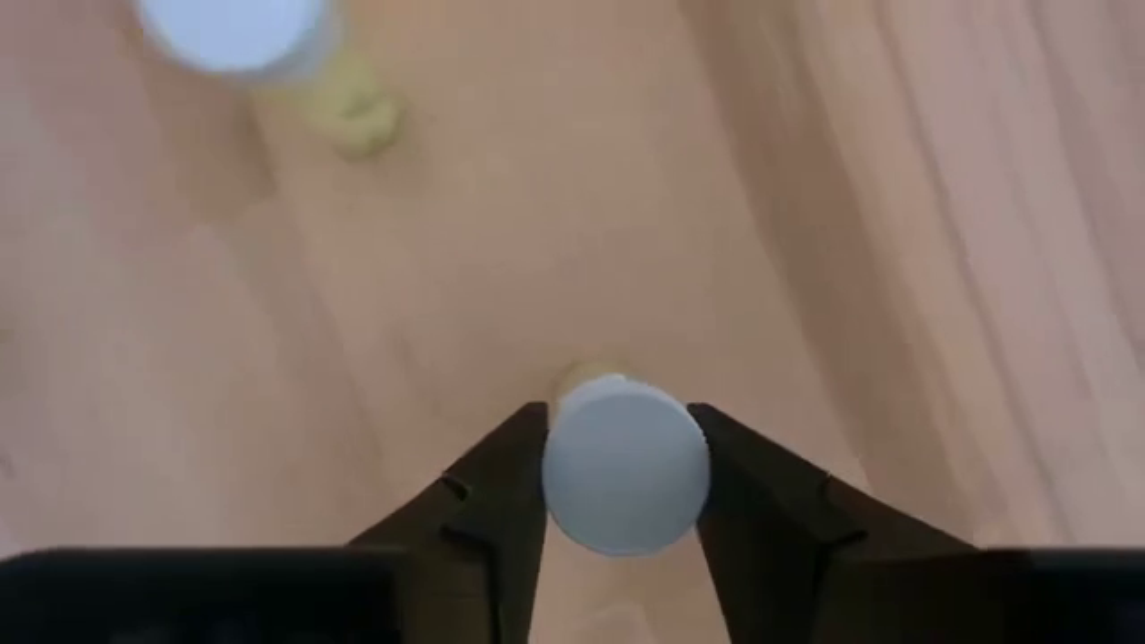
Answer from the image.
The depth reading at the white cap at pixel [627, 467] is 3.5 inches.
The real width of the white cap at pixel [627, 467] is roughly 1.0 inches.
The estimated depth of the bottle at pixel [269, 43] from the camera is 3.3 inches.
